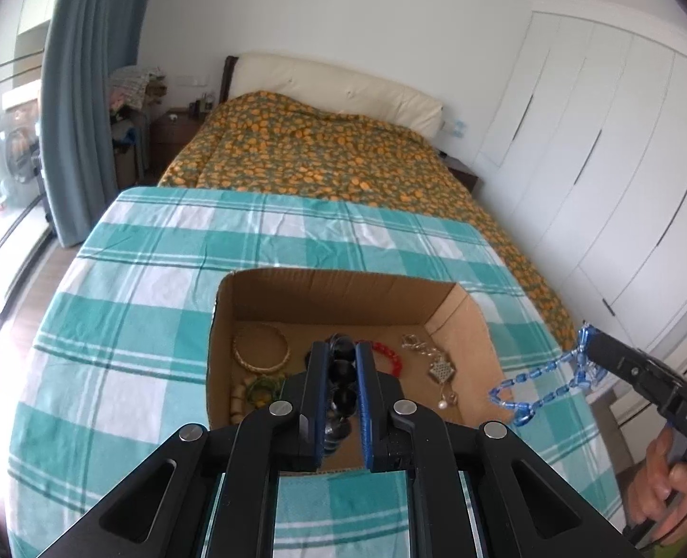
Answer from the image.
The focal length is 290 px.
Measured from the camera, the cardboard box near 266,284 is 31 centimetres away.
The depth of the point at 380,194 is 141 centimetres.
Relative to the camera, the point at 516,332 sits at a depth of 47 centimetres.
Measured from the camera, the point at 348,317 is 37 centimetres away.
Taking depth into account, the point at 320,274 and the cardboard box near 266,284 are 6 centimetres apart.
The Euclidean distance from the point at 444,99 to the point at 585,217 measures 152 centimetres.
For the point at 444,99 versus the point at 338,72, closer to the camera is the point at 338,72.
